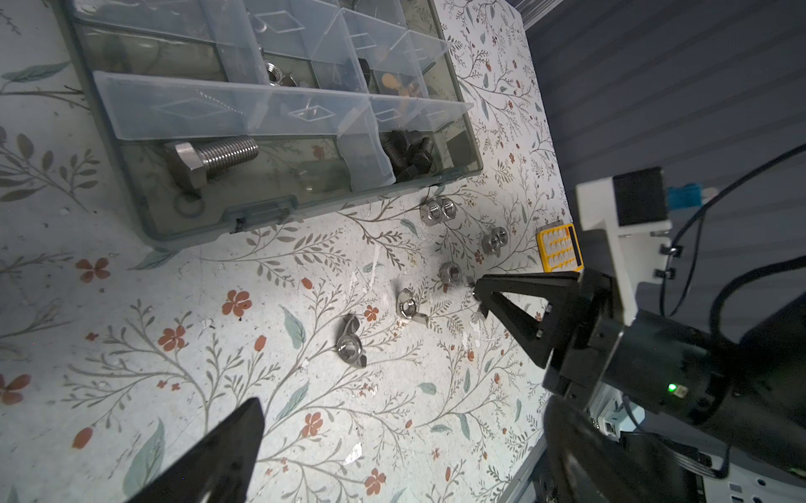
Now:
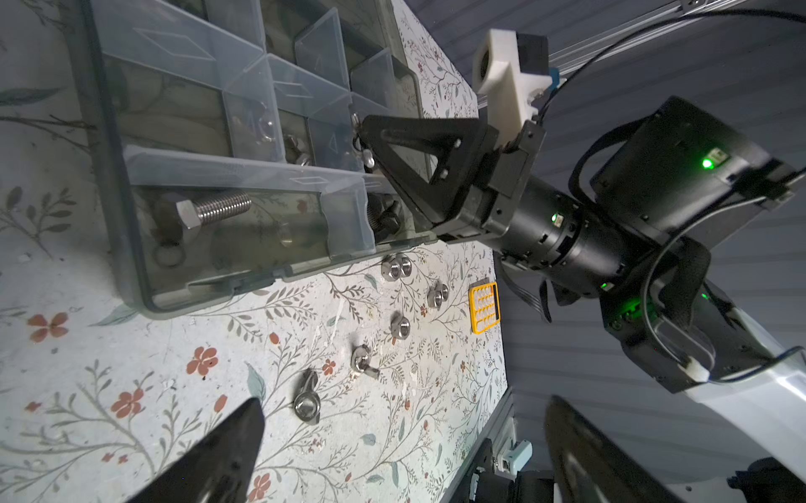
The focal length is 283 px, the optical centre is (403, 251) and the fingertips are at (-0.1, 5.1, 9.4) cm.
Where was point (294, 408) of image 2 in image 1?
[337, 351]
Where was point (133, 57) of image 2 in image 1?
[123, 22]
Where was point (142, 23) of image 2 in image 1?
out of view
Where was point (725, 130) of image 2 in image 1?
out of view
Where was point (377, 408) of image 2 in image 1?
[434, 357]
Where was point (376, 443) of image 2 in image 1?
[438, 392]
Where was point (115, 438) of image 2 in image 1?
[165, 368]
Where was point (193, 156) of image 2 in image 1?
[164, 80]
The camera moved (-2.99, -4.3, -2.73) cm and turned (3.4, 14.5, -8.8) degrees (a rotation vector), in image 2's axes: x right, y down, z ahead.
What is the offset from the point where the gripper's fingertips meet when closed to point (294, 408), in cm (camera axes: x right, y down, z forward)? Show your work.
In image 1: (337, 351)
Lens distortion: small
With the camera's turn undone = (337, 351) rotated by (-3.4, -14.5, 8.8) degrees = (234, 364)
Shift in x = 234 − 294 = -60 px
Pixels from centre = 234 − 403 = -169 px
Depth = (focal length × move right − pixels from centre × move ahead) ÷ shift = (283 × (-2.99) − (-169) × (-2.73)) ÷ (-60) = (-846.17 − 461.37) ÷ (-60) = -1307.54 ÷ (-60) = 21.8 cm
Right of the camera ≈ -8.4 cm
Down from the camera ≈ 11.4 cm
Offset = (right, down, depth) − fingertips = (-8.4, 11.4, 21.8) − (-0.1, 5.1, 9.4) = (-8.3, 6.3, 12.4) cm
Between the fingers? no
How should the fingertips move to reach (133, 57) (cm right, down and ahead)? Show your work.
In image 1: (123, 22)
Lens distortion: small
With the camera's turn undone = (123, 22) rotated by (-3.4, -14.5, 8.8) degrees = (13, -78)
Shift in y = -78 − 57 = -135 px
Pixels from centre = -78 − 251 = -329 px
Depth = (focal length × move down − pixels from centre × move ahead) ÷ shift = (283 × (-4.3) − (-329) × (-2.73)) ÷ (-135) = (-1216.9 − 898.17) ÷ (-135) = -2115.07 ÷ (-135) = 15.7 cm
Right of the camera ≈ -15.0 cm
Down from the camera ≈ -10.1 cm
Offset = (right, down, depth) − fingertips = (-15.0, -10.1, 15.7) − (-0.1, 5.1, 9.4) = (-14.9, -15.2, 6.3) cm
Between the fingers? no
